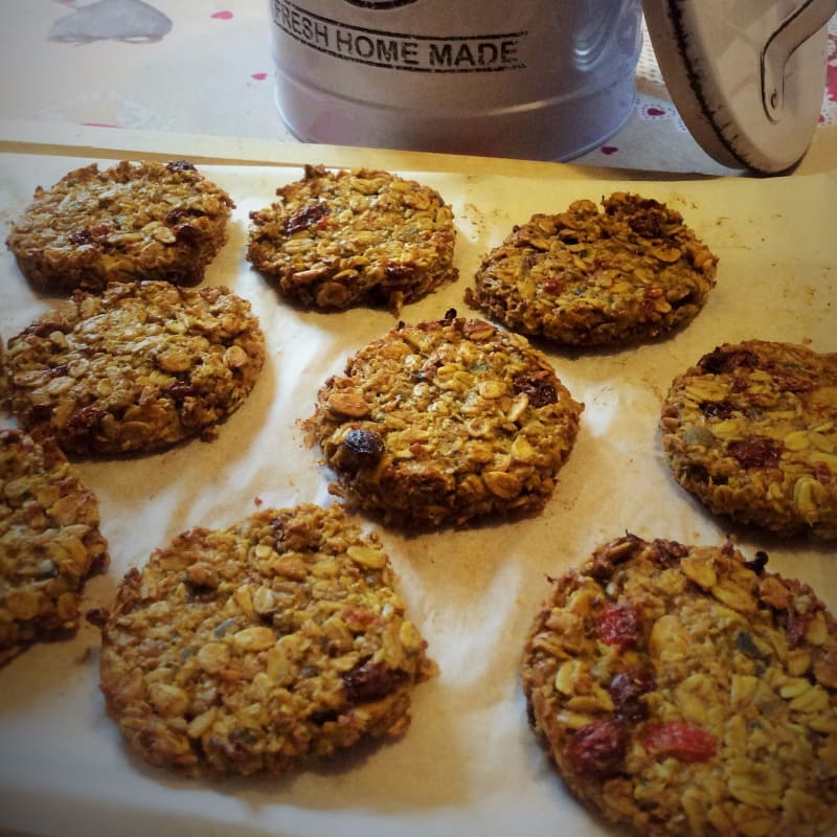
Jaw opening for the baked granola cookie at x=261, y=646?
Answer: Approximately 0.072 m.
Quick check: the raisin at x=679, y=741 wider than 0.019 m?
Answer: no
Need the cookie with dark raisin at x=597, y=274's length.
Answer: close to 0.077 m
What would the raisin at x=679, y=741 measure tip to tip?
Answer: That's around 0.016 m.
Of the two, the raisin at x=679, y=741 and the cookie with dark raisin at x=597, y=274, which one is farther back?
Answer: I think the cookie with dark raisin.
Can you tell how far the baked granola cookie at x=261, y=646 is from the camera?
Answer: Maybe 0.317 m.
